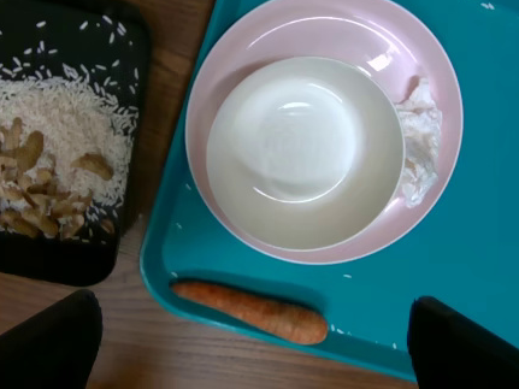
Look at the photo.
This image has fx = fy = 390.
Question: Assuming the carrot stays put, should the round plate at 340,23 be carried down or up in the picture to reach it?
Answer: Down.

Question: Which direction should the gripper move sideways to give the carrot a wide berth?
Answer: Left.

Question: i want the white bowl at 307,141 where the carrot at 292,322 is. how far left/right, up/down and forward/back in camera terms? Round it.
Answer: Left by 1 cm / down by 13 cm / forward by 1 cm.

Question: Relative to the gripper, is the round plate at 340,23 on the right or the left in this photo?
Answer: Right.

